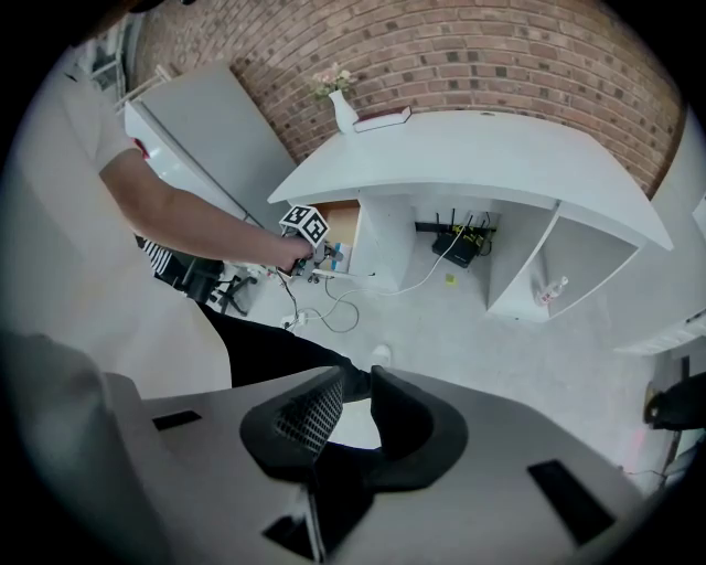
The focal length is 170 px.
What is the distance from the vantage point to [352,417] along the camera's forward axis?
34.55 inches

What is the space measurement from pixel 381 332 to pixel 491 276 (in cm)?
75.7

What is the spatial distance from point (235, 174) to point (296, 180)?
1.516ft

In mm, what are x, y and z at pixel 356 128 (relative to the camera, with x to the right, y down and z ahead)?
(22, -689, 584)

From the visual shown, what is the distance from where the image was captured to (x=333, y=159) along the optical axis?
1.728ft

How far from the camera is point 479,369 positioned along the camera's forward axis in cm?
68.0

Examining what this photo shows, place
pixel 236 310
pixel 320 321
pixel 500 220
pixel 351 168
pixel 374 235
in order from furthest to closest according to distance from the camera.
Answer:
pixel 236 310 > pixel 320 321 > pixel 500 220 > pixel 374 235 > pixel 351 168

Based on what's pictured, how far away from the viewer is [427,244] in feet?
3.665

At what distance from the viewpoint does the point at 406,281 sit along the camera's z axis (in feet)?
3.499

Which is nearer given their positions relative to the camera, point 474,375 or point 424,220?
point 474,375

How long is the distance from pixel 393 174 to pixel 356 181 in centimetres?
9.3

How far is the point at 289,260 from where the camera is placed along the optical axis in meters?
0.359

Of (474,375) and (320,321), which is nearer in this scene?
(474,375)

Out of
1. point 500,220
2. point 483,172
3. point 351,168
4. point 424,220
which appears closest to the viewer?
point 483,172

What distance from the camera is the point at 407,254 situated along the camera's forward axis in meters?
1.032

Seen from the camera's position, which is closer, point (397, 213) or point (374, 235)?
point (374, 235)

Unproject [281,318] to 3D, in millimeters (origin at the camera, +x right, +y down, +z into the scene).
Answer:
(-621, 305, 1405)

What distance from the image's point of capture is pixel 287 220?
13.98 inches

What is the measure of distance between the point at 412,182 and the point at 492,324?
2.893ft

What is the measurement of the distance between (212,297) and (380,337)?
1.741m

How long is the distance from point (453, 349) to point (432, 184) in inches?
32.66

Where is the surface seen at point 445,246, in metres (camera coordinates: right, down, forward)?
(0.618, -0.248, 1.014)

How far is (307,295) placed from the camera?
4.594 ft
